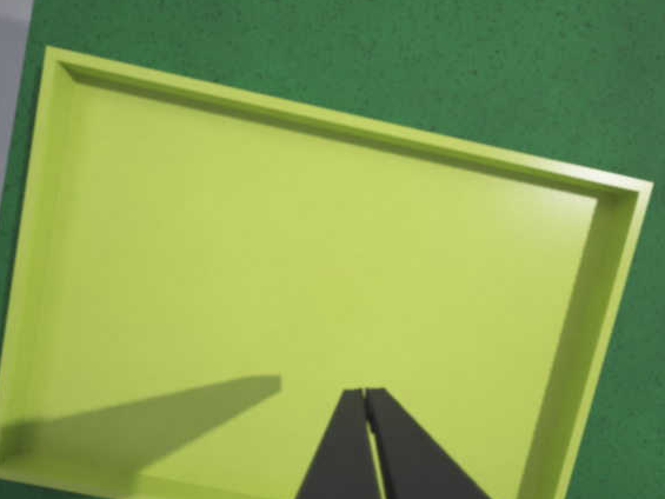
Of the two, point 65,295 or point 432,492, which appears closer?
point 432,492

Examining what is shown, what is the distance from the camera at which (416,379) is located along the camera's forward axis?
0.18 meters

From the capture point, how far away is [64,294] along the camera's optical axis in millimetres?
176

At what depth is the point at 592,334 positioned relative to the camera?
0.562 ft

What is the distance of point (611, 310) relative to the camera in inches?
6.54

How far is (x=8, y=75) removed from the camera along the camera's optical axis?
1046mm

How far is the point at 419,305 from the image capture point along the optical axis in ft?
0.58

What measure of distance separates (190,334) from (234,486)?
3.23 inches

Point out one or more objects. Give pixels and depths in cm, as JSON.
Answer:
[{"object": "tray", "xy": [292, 295], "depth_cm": 17.7}]

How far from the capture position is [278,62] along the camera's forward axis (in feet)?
0.57

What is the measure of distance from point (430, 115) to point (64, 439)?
242 mm

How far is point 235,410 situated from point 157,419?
0.130ft

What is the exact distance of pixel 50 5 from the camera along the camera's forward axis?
0.562 feet

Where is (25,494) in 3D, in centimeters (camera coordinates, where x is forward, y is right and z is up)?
(18.6, -15.9, -12.7)

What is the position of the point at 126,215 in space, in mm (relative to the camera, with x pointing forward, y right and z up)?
(174, -98, 16)

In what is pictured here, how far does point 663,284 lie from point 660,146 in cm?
6.8

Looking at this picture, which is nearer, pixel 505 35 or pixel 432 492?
pixel 432 492
